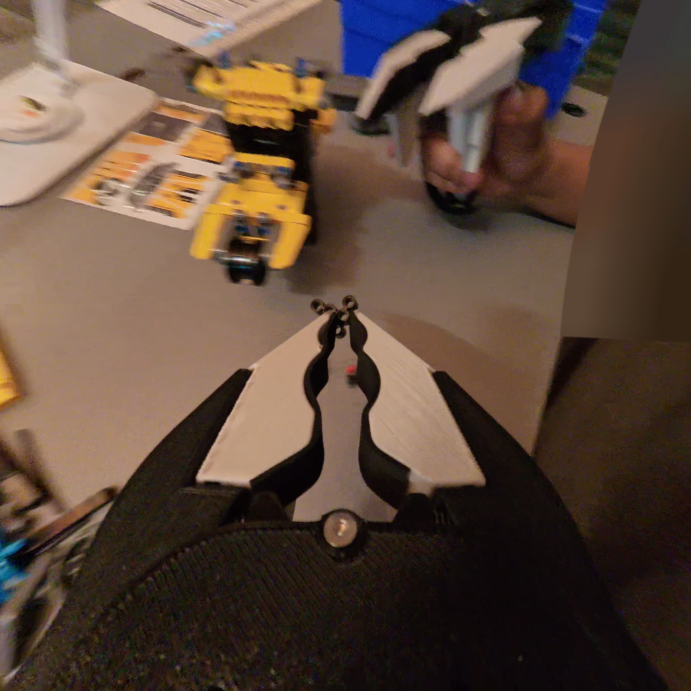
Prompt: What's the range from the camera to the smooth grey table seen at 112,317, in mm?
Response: approximately 234 mm

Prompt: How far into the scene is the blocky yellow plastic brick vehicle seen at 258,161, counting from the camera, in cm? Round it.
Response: approximately 19 cm

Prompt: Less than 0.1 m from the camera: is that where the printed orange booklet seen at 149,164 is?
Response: no

